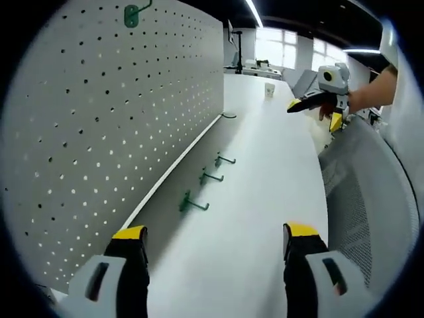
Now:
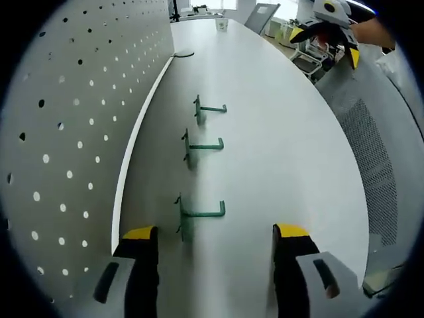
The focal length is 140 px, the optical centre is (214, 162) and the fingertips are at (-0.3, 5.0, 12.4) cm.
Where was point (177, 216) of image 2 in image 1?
[183, 200]
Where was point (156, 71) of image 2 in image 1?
[202, 125]
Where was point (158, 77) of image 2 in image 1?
[204, 129]
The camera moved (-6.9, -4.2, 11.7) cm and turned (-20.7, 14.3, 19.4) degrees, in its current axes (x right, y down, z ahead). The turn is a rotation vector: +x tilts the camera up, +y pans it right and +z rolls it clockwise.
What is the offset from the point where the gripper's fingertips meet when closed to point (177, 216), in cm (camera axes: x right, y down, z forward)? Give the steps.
Match in image 1: (183, 200)
Lens distortion: small
Without the rotation = (183, 200) rotated by (20.7, -14.3, -19.4) degrees = (153, 165)
Parallax in y = 165 - 216 = -51 px
Pixels from centre = 165 - 162 = 3 px
Depth = (focal length * move down - pixels from centre * move ahead) / parallax = (140 * (-4.2) - 3 * 11.7) / (-51) = (-588 - 35.1) / (-51) = -623.1 / (-51) = 12.2 cm
Right of the camera: about -3.5 cm
Down from the camera: about 5.1 cm
Offset = (right, down, depth) - fingertips = (-3.5, 5.1, 12.2) - (-0.3, 5.0, 12.4) = (-3.2, 0.1, -0.2) cm
Is that point where the fingertips would close? maybe
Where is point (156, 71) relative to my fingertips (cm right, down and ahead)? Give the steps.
Match in image 1: (202, 125)
Lens distortion: too large to triangulate
Estimated depth: about 20.8 cm
Right of the camera: about -11.0 cm
Down from the camera: about -17.1 cm
Offset = (right, down, depth) - fingertips = (-11.0, -17.1, 20.8) - (-0.3, 5.0, 12.4) = (-10.7, -22.1, 8.4) cm
Is that point where the fingertips would close? no
